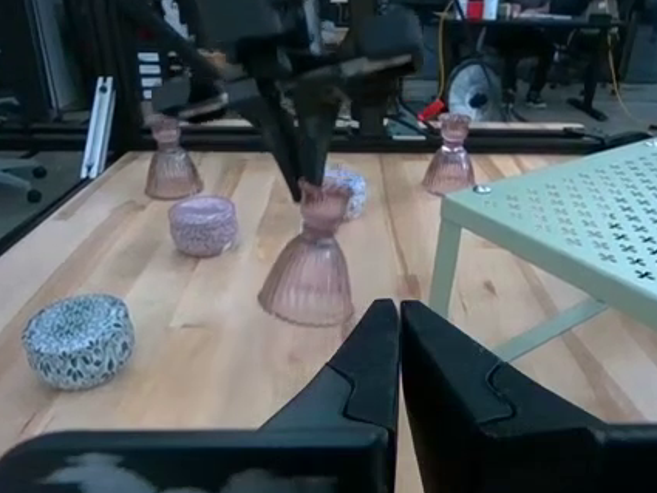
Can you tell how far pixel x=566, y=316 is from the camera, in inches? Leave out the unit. 15.4
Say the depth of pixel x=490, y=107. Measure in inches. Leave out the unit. 136.1
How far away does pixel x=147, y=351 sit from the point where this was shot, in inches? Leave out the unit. 14.4
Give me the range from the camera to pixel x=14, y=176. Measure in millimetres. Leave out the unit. 2836
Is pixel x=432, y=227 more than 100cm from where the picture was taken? no
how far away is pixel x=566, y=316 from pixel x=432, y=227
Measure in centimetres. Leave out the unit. 17.8
